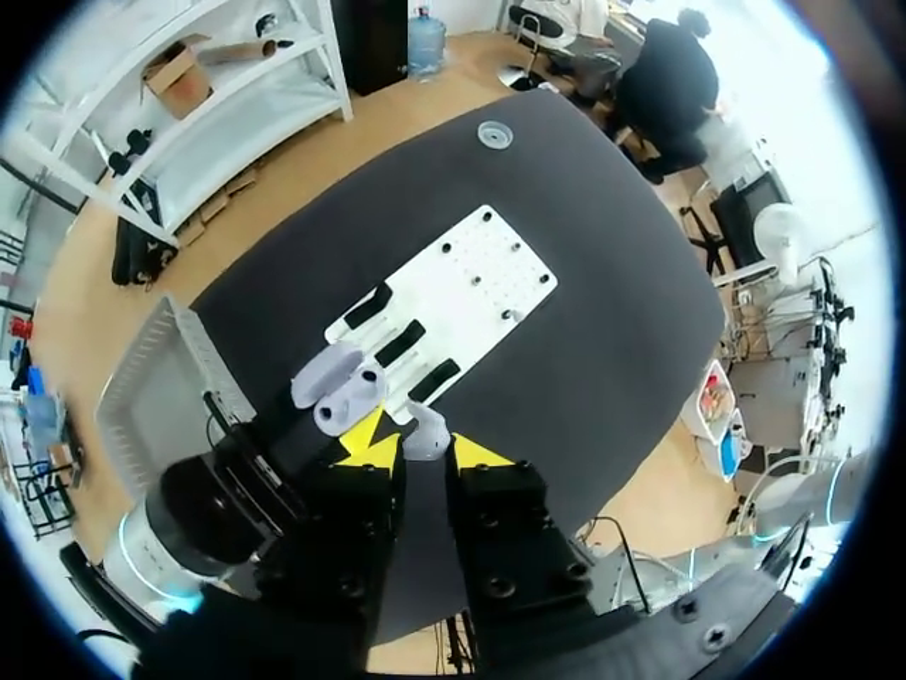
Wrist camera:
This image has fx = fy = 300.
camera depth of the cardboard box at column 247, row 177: 1.13 m
